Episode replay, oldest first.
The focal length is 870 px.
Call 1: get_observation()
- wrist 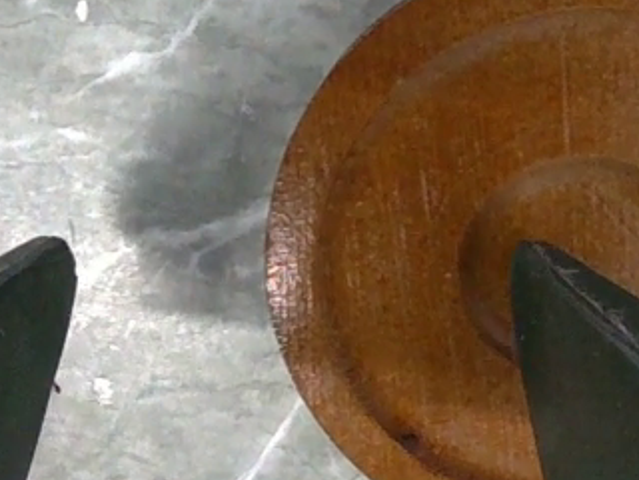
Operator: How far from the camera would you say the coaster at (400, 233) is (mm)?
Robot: 151
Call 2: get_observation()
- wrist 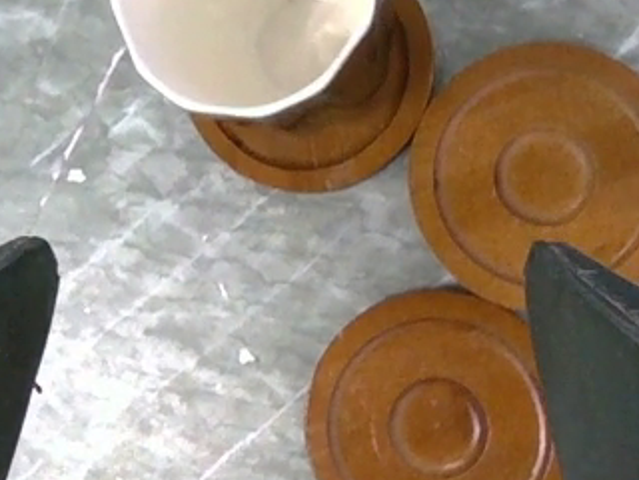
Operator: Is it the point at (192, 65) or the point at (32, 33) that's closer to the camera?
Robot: point at (192, 65)
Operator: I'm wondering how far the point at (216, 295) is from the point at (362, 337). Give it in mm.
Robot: 68
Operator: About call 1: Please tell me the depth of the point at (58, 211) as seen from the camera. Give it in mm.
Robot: 166
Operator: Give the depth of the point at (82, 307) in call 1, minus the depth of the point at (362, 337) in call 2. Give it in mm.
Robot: -191
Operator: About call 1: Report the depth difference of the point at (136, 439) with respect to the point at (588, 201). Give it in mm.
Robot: 35
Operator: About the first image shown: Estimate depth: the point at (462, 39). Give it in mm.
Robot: 136
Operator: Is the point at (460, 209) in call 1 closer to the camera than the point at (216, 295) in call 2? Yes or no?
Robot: yes
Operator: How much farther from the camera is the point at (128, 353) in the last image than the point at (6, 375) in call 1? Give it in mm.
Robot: 269
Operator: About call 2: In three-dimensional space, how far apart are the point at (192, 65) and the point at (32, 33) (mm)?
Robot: 147
